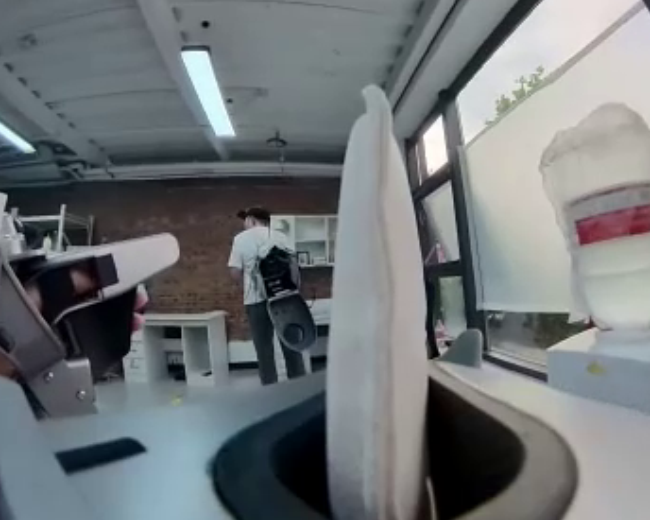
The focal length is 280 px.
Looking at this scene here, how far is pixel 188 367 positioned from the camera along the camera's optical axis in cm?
306.6

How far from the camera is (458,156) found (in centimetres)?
192.7

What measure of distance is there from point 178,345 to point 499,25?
4481 mm

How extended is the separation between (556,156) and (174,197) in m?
4.186

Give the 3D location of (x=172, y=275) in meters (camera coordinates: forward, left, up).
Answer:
(3.655, 1.956, -0.217)

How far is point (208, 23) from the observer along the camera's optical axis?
66.39 inches

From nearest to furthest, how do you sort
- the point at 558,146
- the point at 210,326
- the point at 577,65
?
1. the point at 558,146
2. the point at 577,65
3. the point at 210,326

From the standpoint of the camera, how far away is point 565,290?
1.090 metres

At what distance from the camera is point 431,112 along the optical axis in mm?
2346

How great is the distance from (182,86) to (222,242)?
199.9 centimetres

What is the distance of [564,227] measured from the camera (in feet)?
1.638

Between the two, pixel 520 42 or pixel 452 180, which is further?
pixel 452 180

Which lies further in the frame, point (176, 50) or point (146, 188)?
point (146, 188)

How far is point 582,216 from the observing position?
1.366 ft

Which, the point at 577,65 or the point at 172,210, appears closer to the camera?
the point at 577,65

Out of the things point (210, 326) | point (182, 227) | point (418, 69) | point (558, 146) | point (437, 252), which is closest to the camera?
point (558, 146)

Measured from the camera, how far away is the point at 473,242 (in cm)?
188.5

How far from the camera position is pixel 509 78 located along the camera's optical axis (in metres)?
1.297

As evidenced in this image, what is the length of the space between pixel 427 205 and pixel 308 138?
1.807 metres

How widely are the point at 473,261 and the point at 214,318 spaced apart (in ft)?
9.041

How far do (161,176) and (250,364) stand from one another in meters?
2.614

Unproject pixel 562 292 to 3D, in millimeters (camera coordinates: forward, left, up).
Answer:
(1117, -1173, -200)

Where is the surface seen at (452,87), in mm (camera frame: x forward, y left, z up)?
(1913, -995, 1425)
